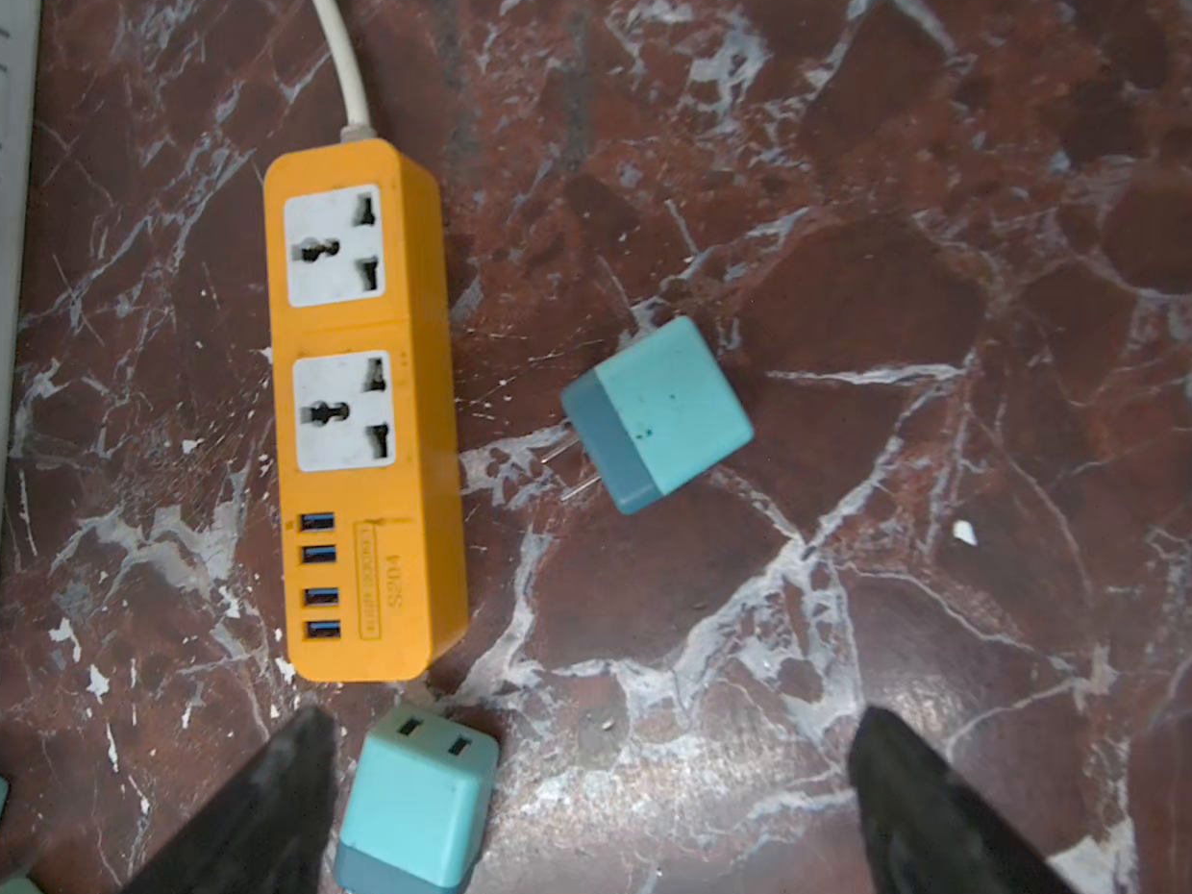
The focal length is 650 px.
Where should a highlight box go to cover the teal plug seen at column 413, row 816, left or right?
left

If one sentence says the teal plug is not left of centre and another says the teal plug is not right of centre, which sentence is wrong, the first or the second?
the first

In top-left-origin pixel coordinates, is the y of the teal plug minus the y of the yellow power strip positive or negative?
positive

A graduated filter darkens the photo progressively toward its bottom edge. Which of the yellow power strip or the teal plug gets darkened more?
the teal plug

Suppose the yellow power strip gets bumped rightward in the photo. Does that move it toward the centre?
yes

